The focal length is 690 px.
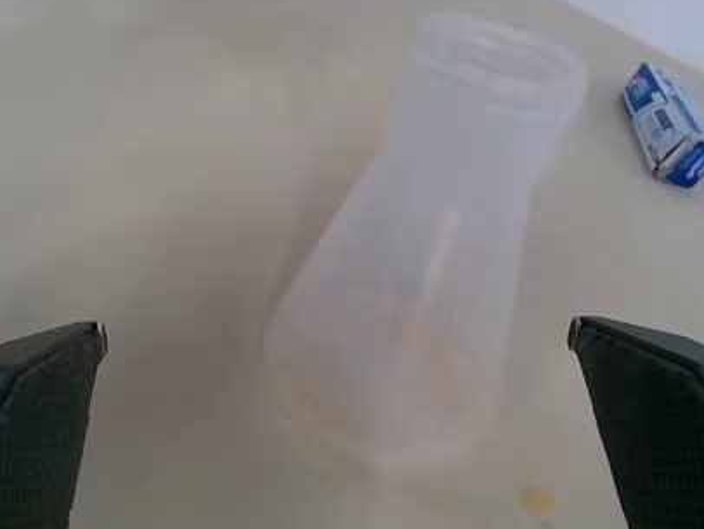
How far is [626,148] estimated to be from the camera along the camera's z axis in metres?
0.515

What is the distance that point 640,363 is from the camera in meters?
0.086

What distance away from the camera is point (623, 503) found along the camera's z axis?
0.291ft

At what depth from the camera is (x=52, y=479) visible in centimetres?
7.7

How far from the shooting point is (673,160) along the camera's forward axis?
46.9 centimetres

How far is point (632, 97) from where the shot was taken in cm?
54.1

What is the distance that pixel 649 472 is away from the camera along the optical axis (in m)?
0.082

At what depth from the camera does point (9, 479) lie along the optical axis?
66 millimetres

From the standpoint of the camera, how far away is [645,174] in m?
0.489
